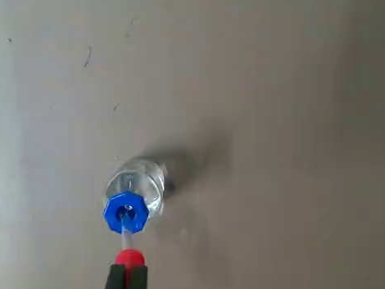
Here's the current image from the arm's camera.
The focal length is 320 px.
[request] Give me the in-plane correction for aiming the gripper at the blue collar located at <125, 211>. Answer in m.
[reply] left by 0.011 meters, up by 0.008 meters
